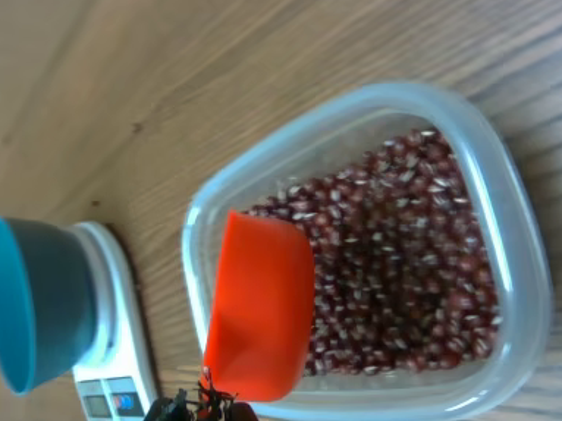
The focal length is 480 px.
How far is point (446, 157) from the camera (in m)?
0.17
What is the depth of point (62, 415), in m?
0.65
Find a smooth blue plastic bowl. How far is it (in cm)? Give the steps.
Position in the image: (34, 263)
Edges: (23, 220), (54, 377)
Size in pixels = sqrt((54 - 23)**2 + (377 - 220)**2) = 160 px
Actual size ~ 13.9 cm
Distance = focal length * actual size / size in pixels = 480 * 13.9 / 160 = 41.7 cm
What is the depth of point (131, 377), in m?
0.43
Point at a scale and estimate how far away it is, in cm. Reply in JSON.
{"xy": [115, 383], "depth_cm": 45.8}
